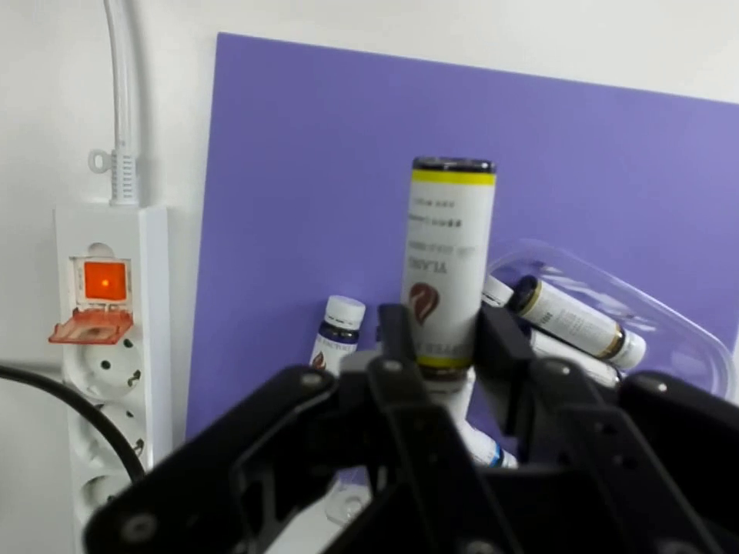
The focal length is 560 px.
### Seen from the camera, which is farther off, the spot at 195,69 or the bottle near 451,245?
spot at 195,69

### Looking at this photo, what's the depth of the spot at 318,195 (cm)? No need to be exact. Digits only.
32

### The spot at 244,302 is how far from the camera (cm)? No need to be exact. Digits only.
33

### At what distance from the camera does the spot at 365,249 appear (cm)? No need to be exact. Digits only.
33

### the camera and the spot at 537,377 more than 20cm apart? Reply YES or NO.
NO.

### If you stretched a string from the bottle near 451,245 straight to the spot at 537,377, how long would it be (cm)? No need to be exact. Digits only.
4

